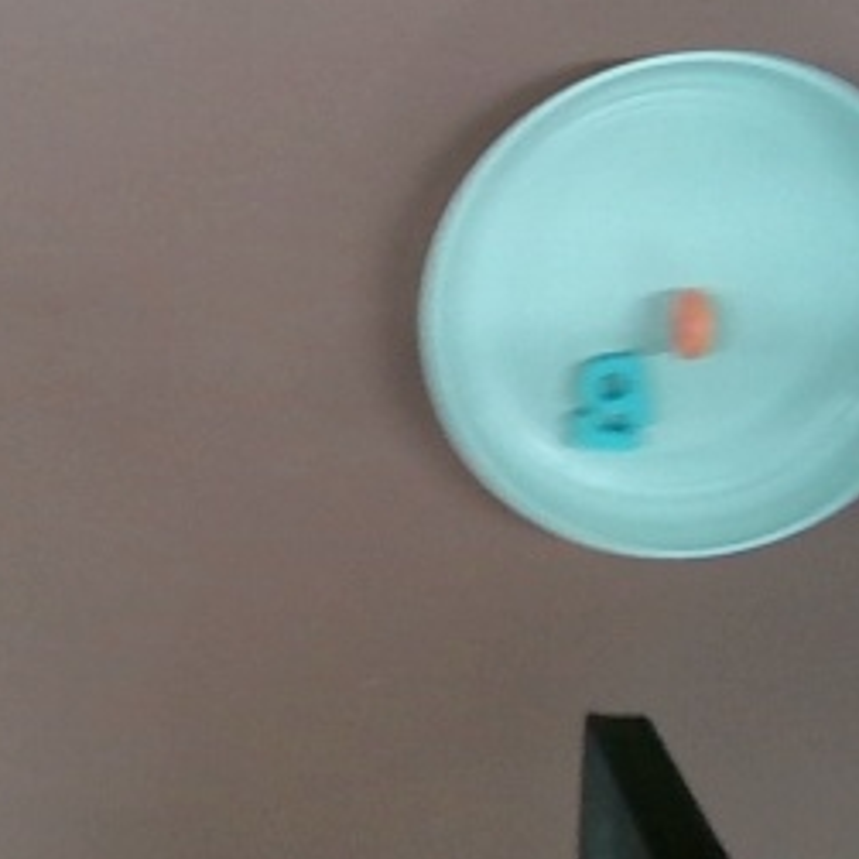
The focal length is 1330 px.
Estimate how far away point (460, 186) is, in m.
0.484
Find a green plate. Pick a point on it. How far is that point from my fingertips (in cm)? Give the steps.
Where the fingertips would meet: pixel (205, 744), depth ≈ 16.4 cm
Green plate: pixel (737, 172), depth ≈ 49.7 cm
Ahead = object depth − fingertip depth = 49.7 − 16.4 = 33.3 cm
Right of the fingertips ≈ 17.8 cm
Down from the fingertips ≈ -9.3 cm
Distance = √(ahead² + right² + down²) = √(33.3² + 17.8² + (-9.3)²) = 38.9 cm
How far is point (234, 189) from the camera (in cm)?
51.8
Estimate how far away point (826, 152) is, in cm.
49.0
